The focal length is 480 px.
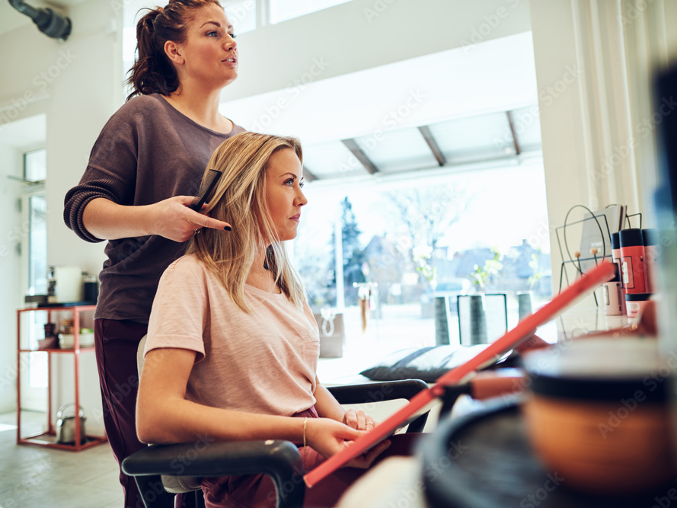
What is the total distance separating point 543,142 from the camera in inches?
98.6

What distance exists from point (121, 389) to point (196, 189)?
554 millimetres

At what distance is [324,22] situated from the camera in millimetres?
3309

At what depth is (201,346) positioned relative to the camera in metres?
0.85

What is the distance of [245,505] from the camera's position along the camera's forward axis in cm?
82

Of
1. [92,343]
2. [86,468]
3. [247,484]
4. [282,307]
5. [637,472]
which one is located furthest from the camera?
[92,343]

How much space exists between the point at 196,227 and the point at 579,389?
0.89 m

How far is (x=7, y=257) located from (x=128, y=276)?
459 centimetres

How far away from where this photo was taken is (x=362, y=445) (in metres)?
0.37

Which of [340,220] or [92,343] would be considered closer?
[92,343]

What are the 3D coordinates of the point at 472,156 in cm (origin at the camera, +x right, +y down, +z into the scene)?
(150, -109, 545)

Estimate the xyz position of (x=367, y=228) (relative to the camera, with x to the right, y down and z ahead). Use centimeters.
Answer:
(37, -33, 617)

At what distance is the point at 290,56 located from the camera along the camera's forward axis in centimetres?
342

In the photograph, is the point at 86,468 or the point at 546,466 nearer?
the point at 546,466

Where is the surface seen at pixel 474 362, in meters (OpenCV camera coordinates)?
(0.09, 0.07, 0.32)

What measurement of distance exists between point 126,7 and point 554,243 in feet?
11.6

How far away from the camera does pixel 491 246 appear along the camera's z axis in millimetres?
5548

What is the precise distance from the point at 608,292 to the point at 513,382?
1.13m

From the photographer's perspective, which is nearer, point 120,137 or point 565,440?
point 565,440

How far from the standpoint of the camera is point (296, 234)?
1.24 m

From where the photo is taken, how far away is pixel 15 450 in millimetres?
3403

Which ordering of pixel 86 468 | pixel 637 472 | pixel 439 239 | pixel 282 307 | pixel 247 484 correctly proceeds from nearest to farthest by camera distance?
pixel 637 472 < pixel 247 484 < pixel 282 307 < pixel 86 468 < pixel 439 239

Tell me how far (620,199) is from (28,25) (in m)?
4.86
